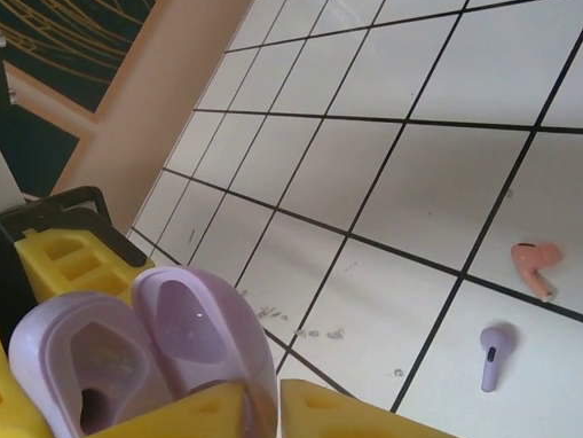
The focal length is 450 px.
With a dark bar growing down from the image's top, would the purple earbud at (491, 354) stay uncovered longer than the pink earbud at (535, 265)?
Yes

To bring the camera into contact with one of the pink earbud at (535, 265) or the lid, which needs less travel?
The lid

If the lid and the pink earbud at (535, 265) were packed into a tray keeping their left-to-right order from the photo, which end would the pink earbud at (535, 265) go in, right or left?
Right

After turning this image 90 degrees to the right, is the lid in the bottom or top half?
Top

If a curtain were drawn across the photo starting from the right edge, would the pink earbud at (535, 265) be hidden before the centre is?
Yes

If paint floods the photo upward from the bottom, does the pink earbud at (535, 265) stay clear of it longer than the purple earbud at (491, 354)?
Yes

